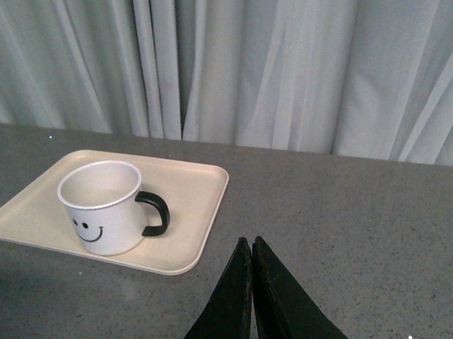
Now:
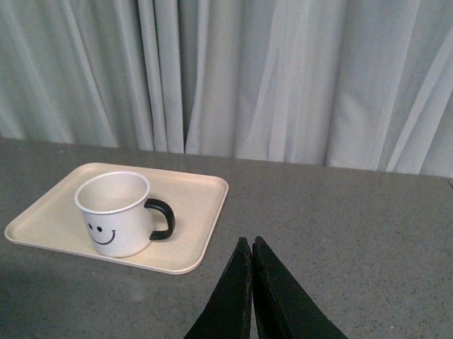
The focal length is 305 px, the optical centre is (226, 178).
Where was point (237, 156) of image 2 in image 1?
[238, 143]
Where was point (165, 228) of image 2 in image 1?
[159, 223]
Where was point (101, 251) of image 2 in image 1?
[89, 248]
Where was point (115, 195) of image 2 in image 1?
[104, 186]
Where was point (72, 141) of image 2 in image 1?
[62, 126]
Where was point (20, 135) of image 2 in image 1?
[7, 120]
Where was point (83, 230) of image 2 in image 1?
[69, 225]
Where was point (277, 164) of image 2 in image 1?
[281, 153]
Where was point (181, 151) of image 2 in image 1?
[178, 138]
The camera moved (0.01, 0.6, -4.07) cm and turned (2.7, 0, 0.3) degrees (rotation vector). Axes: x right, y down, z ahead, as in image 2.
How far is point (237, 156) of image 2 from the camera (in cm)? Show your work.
Match in image 1: (238, 143)
Lens distortion: small
Corrected for the turn = (238, 143) rotated by (-2.7, 0, -0.3) degrees = (238, 157)
Disparity in x = 238 - 237 = 1 px, too small to triangulate
Depth ≈ 64.5 cm
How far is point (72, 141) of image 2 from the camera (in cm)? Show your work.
Match in image 1: (62, 126)
Lens distortion: small
Corrected for the turn = (62, 126) rotated by (-2.7, 0, -0.3) degrees = (63, 142)
Disparity in x = 63 - 72 = -9 px, too small to triangulate
Depth ≈ 72.8 cm
